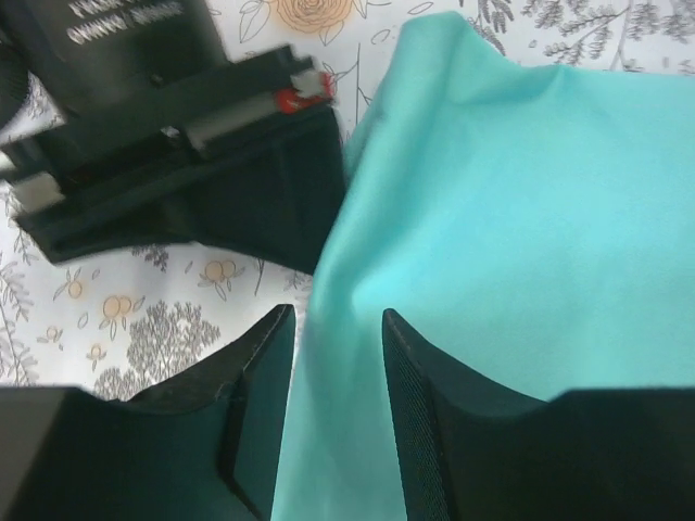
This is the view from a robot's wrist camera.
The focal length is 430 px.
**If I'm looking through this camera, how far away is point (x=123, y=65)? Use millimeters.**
112

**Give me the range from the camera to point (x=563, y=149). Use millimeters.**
172

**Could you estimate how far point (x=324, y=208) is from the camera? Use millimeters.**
169

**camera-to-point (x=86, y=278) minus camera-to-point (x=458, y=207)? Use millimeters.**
53

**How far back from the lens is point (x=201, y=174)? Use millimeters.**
129

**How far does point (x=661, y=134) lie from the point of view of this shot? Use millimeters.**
164

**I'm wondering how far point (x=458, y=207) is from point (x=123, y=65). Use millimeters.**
126

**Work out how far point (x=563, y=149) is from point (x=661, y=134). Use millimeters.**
36

